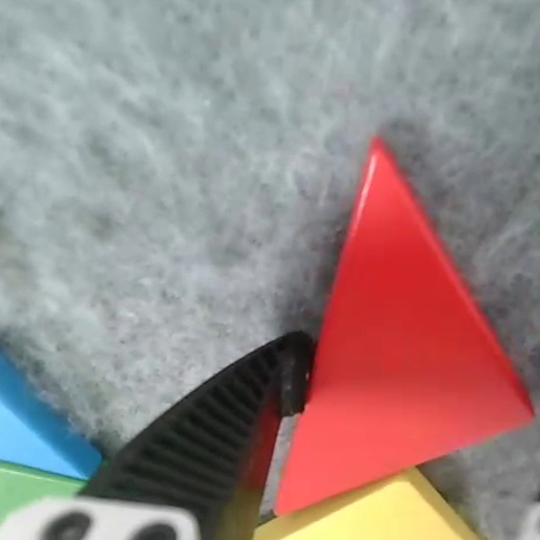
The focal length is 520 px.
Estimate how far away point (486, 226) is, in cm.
9.7
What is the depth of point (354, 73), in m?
0.086
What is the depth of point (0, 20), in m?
0.084
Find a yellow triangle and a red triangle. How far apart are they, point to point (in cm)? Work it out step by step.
Yellow triangle: pixel (399, 508), depth ≈ 12.4 cm
Red triangle: pixel (416, 383), depth ≈ 10.7 cm
Gap across the image ≈ 3.3 cm
Depth gap = 12.4 - 10.7 = 1.7 cm
Total distance = √(gap across the image² + depth gap²) = √(3.3² + 1.7²) = 3.7 cm
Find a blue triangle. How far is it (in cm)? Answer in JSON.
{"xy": [6, 424], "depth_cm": 11.4}
